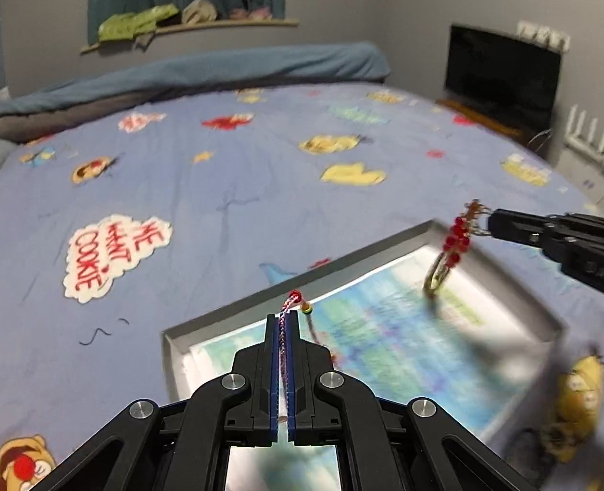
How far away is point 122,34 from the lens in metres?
1.323

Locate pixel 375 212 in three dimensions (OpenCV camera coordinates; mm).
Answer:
(95, -42, 375)

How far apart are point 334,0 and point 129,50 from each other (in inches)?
63.76

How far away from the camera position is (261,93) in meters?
0.925

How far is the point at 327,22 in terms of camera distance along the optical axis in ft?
6.251

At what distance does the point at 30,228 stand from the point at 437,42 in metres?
2.233

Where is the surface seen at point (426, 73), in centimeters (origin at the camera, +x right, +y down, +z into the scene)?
(88.9, -119.4, 168.8)

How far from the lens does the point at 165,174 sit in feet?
1.500

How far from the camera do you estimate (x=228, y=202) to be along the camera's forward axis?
39.2 cm

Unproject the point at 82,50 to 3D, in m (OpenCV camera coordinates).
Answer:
(-1.467, -1.358, 1.265)

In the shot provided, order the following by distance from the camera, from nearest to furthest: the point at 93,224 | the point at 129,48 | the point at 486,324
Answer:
the point at 486,324, the point at 93,224, the point at 129,48

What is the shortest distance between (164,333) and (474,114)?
1.647 meters

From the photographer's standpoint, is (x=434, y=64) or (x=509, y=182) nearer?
(x=509, y=182)

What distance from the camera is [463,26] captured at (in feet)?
3.711

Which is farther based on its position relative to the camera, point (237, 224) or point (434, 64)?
point (434, 64)

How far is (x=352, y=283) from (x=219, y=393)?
0.221m

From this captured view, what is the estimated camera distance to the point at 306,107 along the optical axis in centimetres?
76.5

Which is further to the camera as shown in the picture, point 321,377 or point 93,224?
point 93,224

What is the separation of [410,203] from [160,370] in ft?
1.197

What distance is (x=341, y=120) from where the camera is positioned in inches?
26.85

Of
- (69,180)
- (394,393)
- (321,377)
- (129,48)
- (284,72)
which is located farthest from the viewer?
(129,48)

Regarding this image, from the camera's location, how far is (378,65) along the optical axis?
3.580 ft

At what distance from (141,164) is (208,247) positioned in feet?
1.015
